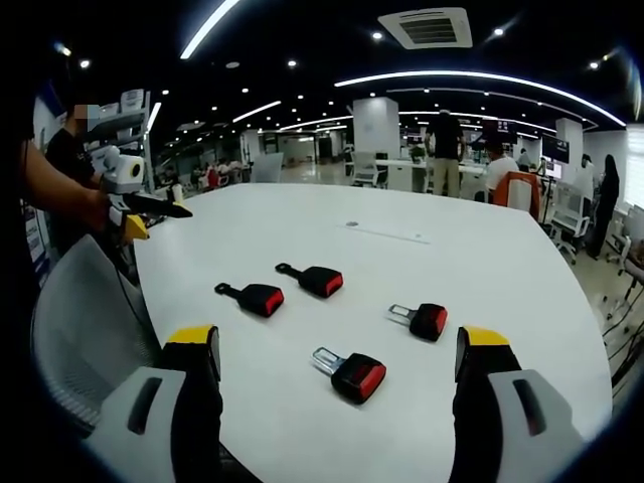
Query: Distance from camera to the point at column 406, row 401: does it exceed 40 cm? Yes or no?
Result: No.
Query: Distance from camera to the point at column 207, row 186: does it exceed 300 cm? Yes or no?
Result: Yes.
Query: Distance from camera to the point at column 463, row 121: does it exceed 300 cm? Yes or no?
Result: Yes.
